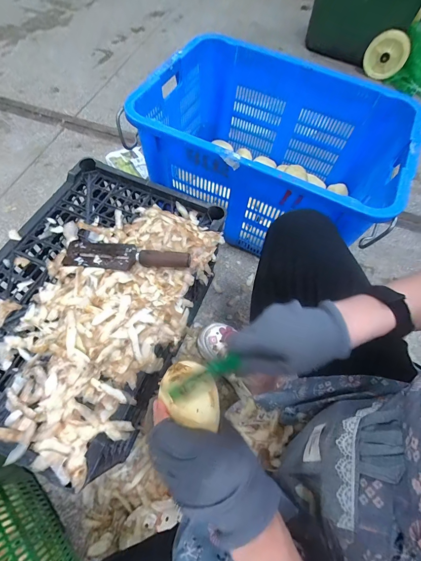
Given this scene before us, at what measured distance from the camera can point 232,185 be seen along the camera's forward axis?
680mm

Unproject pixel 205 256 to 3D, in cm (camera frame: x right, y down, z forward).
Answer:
(-1.0, -4.7, 55.7)

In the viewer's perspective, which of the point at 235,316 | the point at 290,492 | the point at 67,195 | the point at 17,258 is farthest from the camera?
the point at 235,316

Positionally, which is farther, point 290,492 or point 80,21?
point 80,21

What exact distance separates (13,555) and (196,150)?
0.771 metres

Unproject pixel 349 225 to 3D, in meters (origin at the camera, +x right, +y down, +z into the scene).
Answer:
(0.303, -0.120, 0.614)

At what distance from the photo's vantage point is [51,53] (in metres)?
1.298

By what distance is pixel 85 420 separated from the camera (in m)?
0.417

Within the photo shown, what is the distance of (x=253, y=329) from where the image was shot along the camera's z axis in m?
0.284

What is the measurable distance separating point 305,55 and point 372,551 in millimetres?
1663

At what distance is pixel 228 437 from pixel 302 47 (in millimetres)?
1589

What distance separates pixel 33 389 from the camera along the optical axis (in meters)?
0.437

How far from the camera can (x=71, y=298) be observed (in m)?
0.493

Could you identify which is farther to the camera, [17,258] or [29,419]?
[17,258]

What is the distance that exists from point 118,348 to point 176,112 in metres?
0.784

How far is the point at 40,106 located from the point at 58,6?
0.780m

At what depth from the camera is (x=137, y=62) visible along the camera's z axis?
1235 mm

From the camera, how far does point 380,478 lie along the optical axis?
0.288 meters

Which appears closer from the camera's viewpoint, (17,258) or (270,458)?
(270,458)

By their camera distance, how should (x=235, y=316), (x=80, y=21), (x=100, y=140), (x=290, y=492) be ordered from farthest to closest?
(x=80, y=21) → (x=100, y=140) → (x=235, y=316) → (x=290, y=492)

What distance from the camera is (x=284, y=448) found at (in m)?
0.445

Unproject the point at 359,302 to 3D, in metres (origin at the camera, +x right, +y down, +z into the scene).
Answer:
(0.162, 0.025, 0.305)

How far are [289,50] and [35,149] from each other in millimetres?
1210
